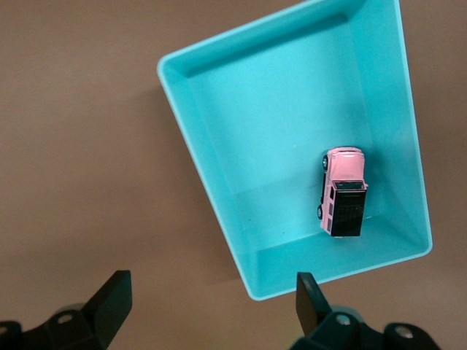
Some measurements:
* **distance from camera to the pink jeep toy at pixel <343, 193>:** 37.5 cm
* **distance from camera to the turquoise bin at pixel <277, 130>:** 40.2 cm
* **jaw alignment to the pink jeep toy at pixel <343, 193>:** right: 15.7 cm and up: 1.2 cm
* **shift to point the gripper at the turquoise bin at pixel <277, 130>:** right: 7.4 cm and up: 9.6 cm
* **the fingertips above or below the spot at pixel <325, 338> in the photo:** above
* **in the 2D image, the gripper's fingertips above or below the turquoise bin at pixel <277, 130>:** below
